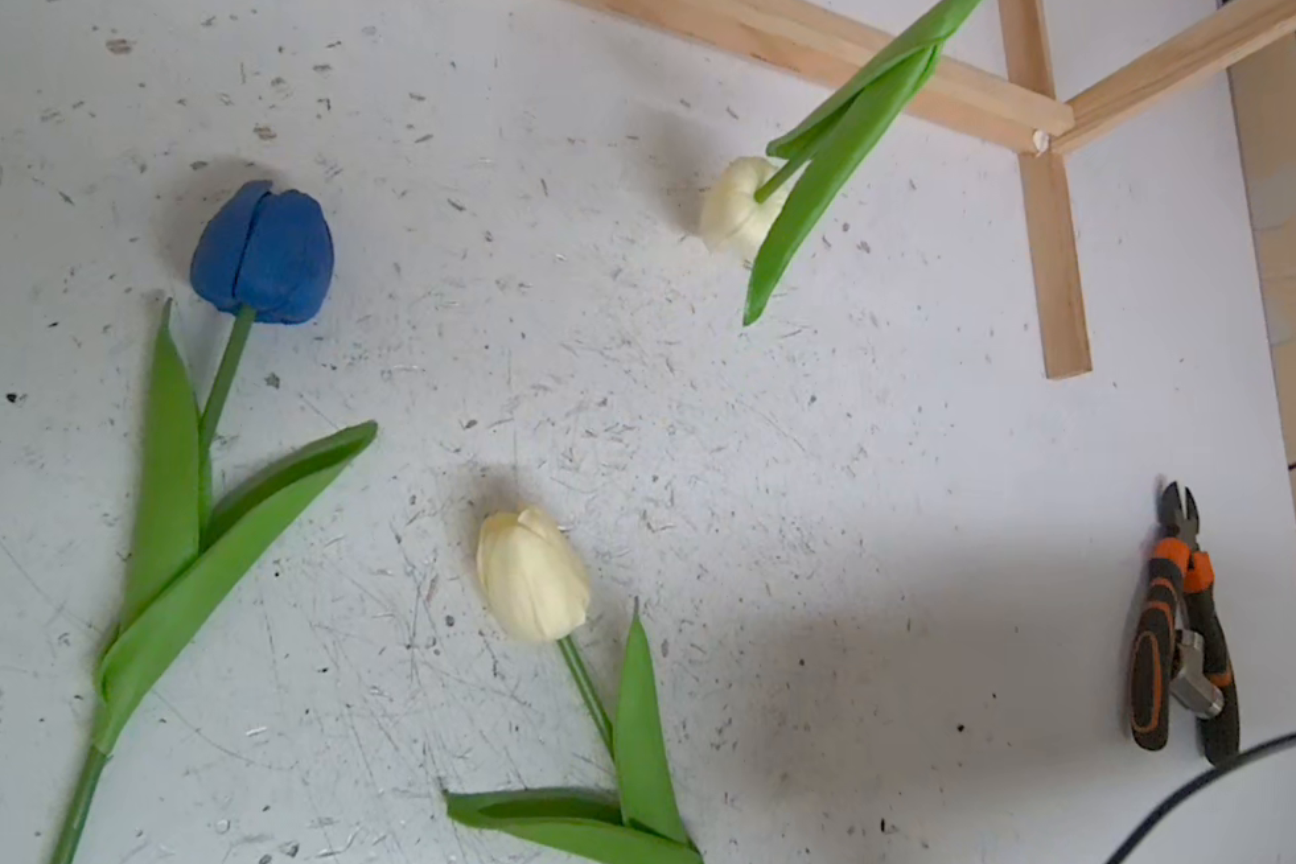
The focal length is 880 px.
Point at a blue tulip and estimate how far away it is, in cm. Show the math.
Position in the image: (264, 272)
Edge pixels: (248, 309), (288, 189)
Size in the image = sqrt((288 - 248)**2 + (309 - 189)**2) = 126 px
Actual size ~ 3.8 cm
Depth = focal length * actual size / size in the image = 880 * 3.8 / 126 = 26.5 cm
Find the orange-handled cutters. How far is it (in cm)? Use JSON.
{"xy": [1187, 632], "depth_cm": 52.9}
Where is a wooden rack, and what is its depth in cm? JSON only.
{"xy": [1040, 177], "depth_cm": 53.2}
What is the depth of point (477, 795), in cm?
30.3
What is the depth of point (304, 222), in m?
0.278
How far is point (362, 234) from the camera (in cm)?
31.5
